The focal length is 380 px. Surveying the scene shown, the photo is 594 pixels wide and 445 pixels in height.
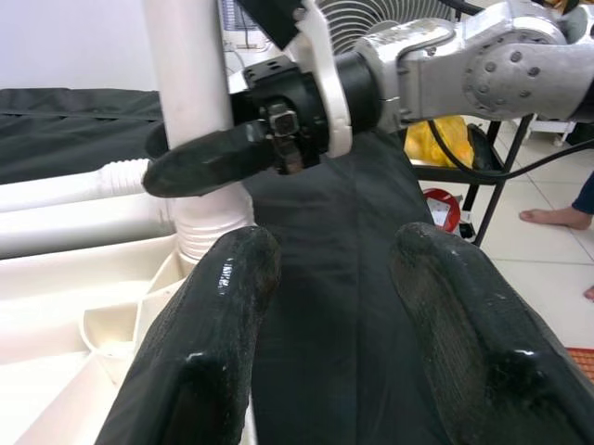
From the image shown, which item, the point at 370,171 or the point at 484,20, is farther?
the point at 370,171

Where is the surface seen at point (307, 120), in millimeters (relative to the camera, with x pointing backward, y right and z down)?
(-212, 3, -57)

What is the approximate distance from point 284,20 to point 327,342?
18.4 centimetres

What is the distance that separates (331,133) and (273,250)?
0.445ft

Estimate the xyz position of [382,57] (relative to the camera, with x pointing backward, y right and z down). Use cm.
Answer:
(-21.5, 4.6, -9.5)

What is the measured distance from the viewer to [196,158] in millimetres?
206

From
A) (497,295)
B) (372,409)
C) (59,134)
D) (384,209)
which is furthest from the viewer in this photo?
(59,134)

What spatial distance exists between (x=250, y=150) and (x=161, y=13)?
8.4cm

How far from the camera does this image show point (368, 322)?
23.8cm

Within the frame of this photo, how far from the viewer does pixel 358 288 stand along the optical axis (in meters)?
0.26

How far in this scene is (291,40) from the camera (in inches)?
7.86

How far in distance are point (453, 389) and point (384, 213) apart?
0.28 meters

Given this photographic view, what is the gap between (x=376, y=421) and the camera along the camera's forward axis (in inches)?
7.69

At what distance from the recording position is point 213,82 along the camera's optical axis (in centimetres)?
20.9

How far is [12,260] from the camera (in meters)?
0.23

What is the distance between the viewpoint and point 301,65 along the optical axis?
215 millimetres

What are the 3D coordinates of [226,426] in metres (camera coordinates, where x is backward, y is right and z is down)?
(-0.061, -0.013, 0.034)

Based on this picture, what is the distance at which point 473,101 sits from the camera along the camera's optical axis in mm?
224

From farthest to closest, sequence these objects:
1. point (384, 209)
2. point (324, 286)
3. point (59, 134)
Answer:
point (59, 134) → point (384, 209) → point (324, 286)

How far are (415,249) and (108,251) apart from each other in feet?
0.72

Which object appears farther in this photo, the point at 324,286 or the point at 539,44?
the point at 324,286

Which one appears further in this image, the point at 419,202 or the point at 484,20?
the point at 419,202

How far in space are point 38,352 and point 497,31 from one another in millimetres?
321
